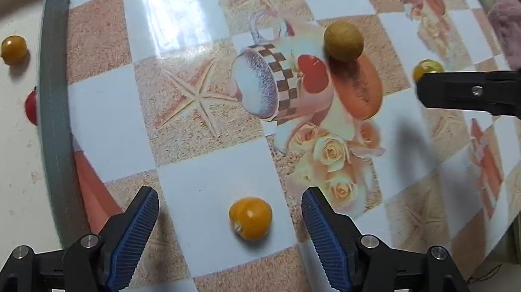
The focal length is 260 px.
The real-world width of the small orange-yellow tomato at pixel (250,217) is close to 22 millimeters.
The camera is separated from the brown round fruit at pixel (343,41) by 137 millimeters.
